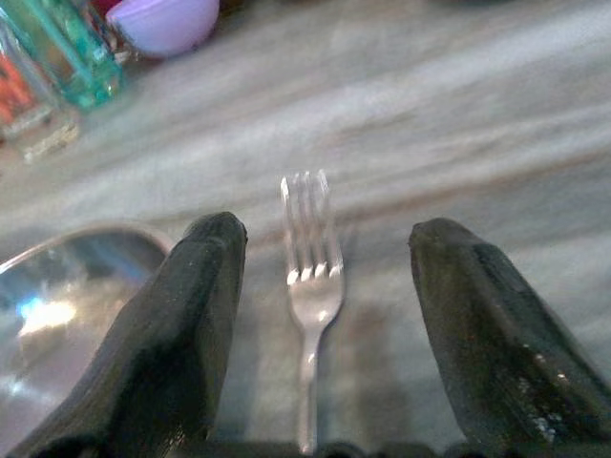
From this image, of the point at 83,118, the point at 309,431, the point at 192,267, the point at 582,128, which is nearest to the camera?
the point at 192,267

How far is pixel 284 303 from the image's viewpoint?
14.9 cm

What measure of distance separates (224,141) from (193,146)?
0.091ft

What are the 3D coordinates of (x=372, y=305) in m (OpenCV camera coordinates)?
(0.024, 0.028, 0.136)

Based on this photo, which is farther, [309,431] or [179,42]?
[179,42]

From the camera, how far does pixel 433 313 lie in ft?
0.301

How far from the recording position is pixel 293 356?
0.132 meters

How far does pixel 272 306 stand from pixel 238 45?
0.362 meters

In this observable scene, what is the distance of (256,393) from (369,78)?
21.6 centimetres

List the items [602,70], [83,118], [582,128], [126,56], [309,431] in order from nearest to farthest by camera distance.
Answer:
[309,431] < [582,128] < [602,70] < [83,118] < [126,56]

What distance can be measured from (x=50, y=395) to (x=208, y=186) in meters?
0.128

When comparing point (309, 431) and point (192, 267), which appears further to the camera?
point (309, 431)

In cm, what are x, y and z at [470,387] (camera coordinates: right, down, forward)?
(3.1, 3.0, 7.1)

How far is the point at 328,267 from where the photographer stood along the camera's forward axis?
15.5 cm

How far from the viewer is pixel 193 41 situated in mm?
448

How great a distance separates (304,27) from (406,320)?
35.6cm

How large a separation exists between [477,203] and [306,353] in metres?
0.089

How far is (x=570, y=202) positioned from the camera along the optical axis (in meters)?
0.140

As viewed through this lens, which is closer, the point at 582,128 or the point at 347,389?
the point at 347,389

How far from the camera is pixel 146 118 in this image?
355mm

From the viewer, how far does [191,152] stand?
0.898 feet

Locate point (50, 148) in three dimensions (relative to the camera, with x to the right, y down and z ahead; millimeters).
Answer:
(-246, -75, 374)

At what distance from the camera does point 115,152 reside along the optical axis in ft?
1.059
